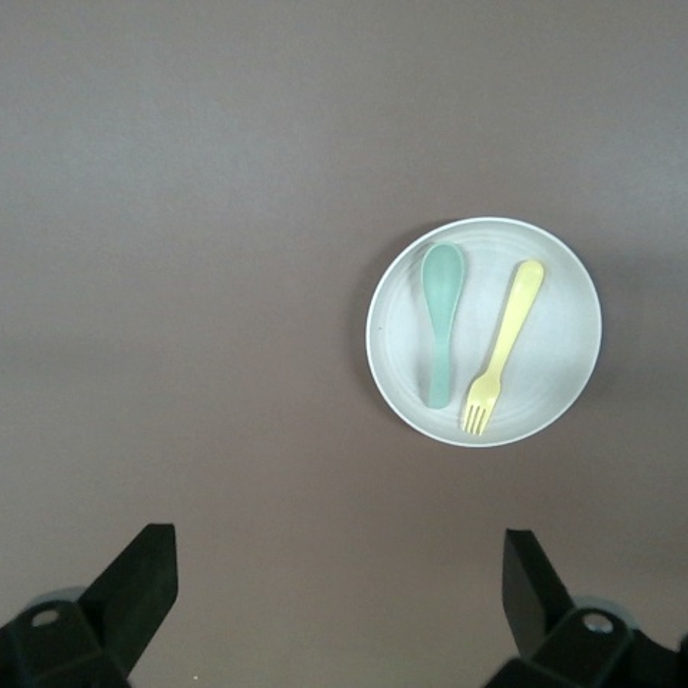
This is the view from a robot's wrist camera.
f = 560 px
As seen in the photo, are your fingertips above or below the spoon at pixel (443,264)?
Below.
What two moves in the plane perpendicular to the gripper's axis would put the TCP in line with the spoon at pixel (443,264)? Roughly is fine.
7 cm to the right, 11 cm up.
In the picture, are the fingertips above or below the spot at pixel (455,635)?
Above.
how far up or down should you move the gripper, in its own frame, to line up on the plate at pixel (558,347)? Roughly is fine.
4 cm up.
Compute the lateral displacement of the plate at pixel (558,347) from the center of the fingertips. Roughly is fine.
17 cm to the right.
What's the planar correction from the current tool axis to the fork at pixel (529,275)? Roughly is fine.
14 cm to the right, 10 cm up.
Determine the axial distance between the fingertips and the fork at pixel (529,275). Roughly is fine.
32 cm.
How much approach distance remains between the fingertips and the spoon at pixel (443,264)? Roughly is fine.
31 cm.
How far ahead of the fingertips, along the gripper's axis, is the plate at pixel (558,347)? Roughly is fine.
33 cm.
